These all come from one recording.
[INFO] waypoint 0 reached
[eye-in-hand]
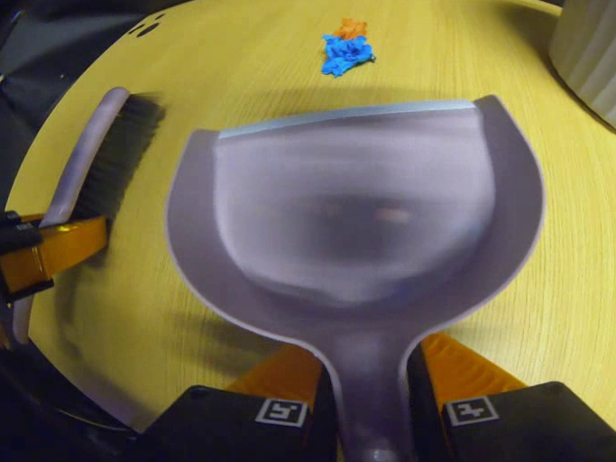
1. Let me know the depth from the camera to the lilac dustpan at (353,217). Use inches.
6.4 inches
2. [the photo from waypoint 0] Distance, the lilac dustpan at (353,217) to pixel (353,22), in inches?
8.6 inches
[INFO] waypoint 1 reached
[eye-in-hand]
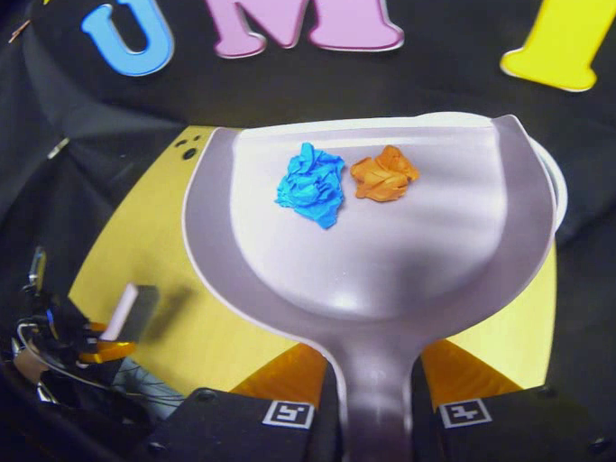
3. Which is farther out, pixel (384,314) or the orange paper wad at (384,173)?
The orange paper wad at (384,173)
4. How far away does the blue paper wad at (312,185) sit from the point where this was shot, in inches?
7.0 inches
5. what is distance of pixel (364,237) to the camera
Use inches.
6.5 inches
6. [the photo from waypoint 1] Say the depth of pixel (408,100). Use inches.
17.8 inches
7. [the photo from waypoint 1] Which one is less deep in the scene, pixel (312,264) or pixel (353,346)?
Pixel (353,346)
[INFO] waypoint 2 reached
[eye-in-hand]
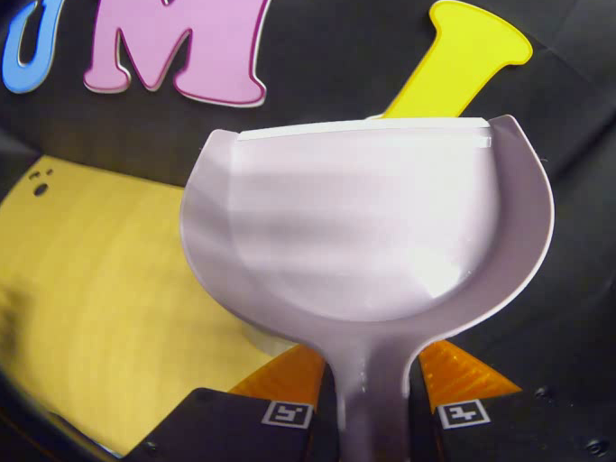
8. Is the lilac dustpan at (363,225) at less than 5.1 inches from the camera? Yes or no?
No
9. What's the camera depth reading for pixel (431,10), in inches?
8.6 inches
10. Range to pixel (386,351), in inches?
4.4 inches
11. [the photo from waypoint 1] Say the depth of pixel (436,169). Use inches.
6.5 inches
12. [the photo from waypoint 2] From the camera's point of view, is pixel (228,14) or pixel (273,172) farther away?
Pixel (228,14)
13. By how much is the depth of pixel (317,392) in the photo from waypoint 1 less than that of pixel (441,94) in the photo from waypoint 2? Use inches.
9.3 inches
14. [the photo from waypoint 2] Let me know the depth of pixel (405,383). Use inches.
3.6 inches
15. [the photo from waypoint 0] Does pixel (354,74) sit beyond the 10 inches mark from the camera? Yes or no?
No
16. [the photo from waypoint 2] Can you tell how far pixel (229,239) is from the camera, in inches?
7.1 inches
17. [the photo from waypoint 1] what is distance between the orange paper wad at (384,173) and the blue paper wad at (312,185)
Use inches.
1.8 inches
